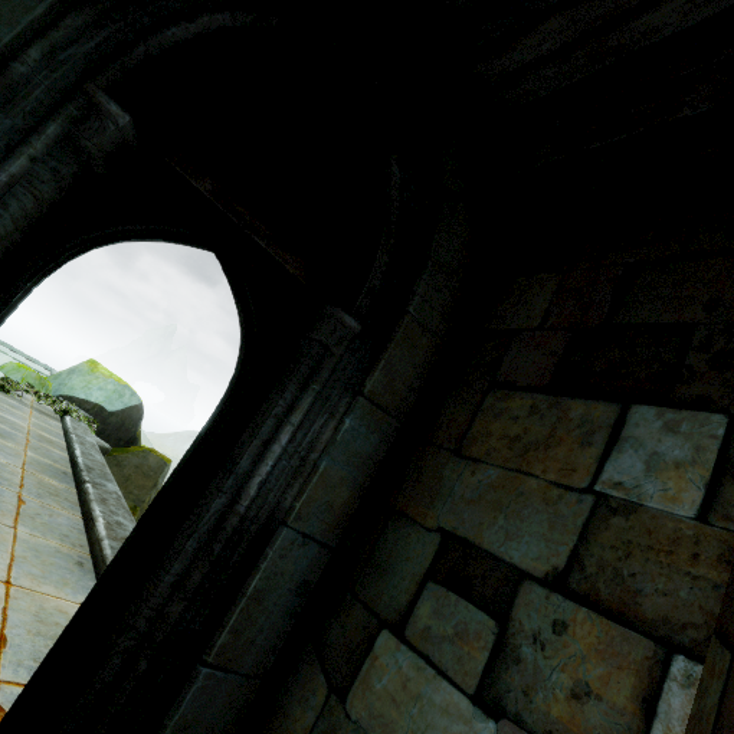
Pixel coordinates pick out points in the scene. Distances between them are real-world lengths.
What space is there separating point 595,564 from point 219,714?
180 centimetres

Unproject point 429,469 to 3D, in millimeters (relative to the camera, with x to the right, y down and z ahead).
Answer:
(374, 607, 2654)

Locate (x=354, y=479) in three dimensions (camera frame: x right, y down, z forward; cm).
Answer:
(-6, 61, 245)

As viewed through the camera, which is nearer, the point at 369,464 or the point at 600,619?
the point at 600,619

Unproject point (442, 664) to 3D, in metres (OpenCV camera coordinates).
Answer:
(0.33, 1.28, 1.93)

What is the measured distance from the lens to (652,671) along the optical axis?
56.5 inches

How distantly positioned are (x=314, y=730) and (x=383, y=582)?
728 millimetres

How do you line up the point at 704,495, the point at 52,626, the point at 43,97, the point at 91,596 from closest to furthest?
1. the point at 704,495
2. the point at 43,97
3. the point at 91,596
4. the point at 52,626

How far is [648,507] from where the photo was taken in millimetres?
1728

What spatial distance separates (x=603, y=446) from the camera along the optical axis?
2.00 meters

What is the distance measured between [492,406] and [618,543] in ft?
3.33

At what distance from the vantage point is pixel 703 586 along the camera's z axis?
147 cm

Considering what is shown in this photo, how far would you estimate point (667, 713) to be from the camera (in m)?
1.35

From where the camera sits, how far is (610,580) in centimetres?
167

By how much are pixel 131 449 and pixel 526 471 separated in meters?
18.3

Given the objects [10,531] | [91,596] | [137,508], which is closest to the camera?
[91,596]

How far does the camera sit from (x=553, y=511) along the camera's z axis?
6.52 ft

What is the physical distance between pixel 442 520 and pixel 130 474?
17010mm

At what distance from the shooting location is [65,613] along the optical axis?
3827 millimetres

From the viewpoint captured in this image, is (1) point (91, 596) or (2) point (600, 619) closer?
(2) point (600, 619)

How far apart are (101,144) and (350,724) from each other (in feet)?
8.79

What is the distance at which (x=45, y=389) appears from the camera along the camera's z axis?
17118 millimetres

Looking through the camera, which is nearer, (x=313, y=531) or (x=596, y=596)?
(x=596, y=596)
